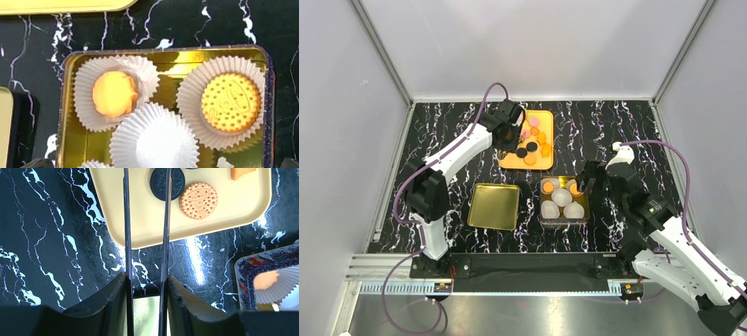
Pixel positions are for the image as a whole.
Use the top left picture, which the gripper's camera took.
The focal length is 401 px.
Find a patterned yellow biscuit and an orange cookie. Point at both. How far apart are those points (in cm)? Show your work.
Patterned yellow biscuit: at (231, 103), depth ≈ 32.3 cm
Orange cookie: at (114, 93), depth ≈ 35.3 cm
Offset in the image plane ≈ 9.8 cm
Depth offset = 35.3 - 32.3 = 3.0 cm
Total distance = sqrt(offset in the image plane^2 + depth offset^2) = sqrt(9.8^2 + 3.0^2) = 10.2 cm
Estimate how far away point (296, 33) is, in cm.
33.2
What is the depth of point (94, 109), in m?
0.357
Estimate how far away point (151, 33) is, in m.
0.374
